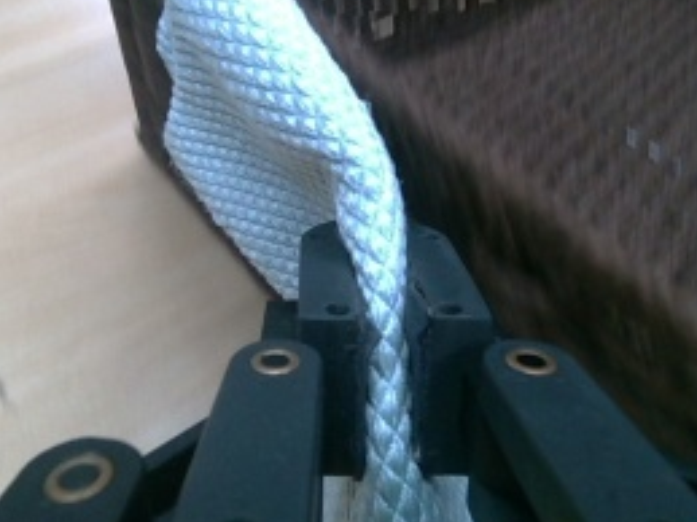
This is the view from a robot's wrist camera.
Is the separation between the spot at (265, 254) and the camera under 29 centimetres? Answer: Yes.
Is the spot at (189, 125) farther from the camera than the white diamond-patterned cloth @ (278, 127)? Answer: Yes.
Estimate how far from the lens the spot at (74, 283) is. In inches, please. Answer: About 8.5 inches.
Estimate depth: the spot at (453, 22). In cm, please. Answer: About 32.3 centimetres.
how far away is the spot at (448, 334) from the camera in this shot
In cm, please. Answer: About 8.0 centimetres.
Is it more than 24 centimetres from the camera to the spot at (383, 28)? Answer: Yes.
